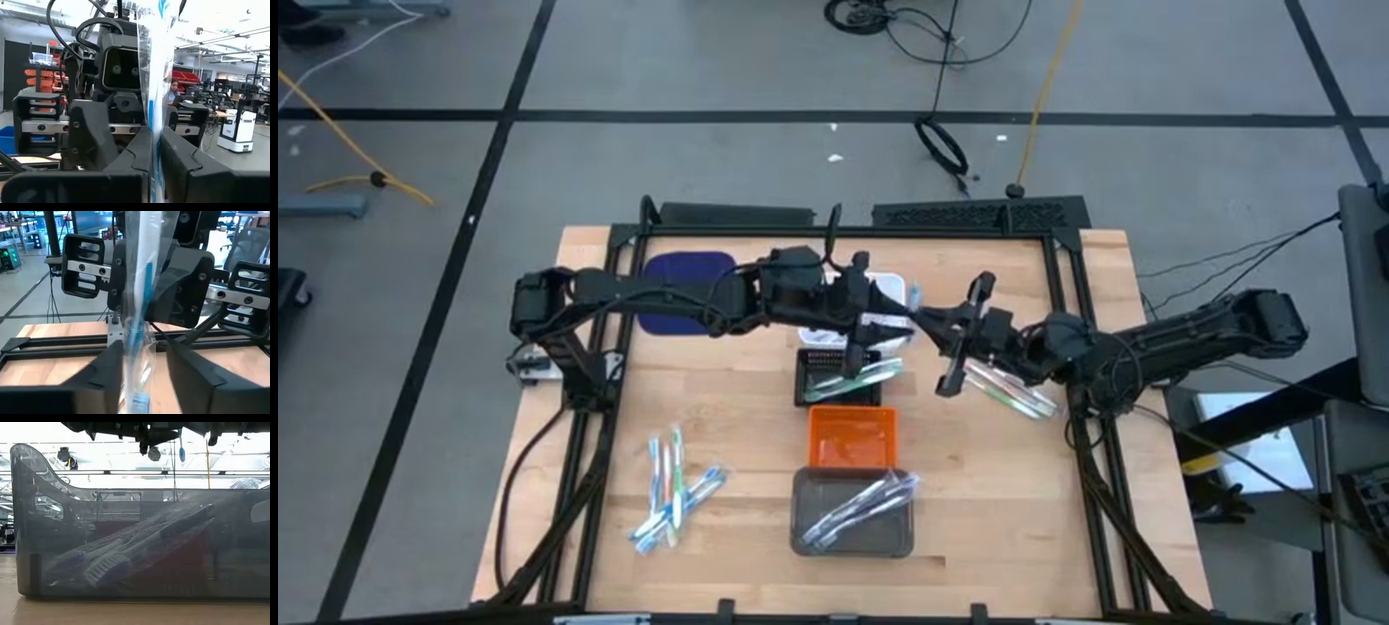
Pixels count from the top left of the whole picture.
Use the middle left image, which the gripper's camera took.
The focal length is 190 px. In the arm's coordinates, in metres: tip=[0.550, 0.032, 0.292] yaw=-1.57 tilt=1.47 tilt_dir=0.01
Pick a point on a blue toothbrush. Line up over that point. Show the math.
Blue toothbrush: pixel (138, 294)
Where the gripper would land: (143, 345)
Error right in the picture ~ -0.002 m
Error up in the picture ~ 0.005 m
Picture right, in the arm's axes = (cos(yaw), sin(yaw)) = (cos(-1.57), sin(-1.57)) = (0.001, -1.000)
Picture up, in the arm's axes = (-sin(yaw), cos(yaw)) = (1.000, 0.001)
Move = error right * picture right + error up * picture up = -0.002 * (0.001, -1.000) + 0.005 * (1.000, 0.001) = (0.005, 0.002) m
Goal = tip + move = (0.550, 0.032) + (0.005, 0.002) = (0.555, 0.034) m
Distance to move = sqrt(0.005**2 + 0.002**2) = 0.005 m
Lined up before moving (within 0.02 m)? 0.005 < 0.02, so yes
